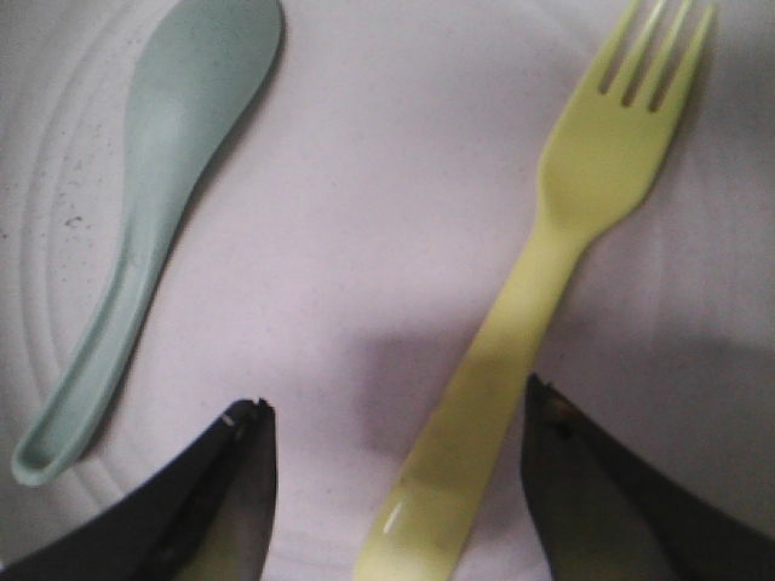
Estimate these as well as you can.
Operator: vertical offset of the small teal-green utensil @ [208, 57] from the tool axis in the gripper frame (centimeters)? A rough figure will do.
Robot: 7 centimeters up
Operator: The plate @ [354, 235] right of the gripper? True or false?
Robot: false
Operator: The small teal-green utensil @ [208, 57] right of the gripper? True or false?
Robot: false
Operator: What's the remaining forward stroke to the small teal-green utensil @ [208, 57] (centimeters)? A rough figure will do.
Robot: roughly 6 centimeters
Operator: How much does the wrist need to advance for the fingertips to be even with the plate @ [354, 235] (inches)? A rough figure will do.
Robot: roughly 2 inches
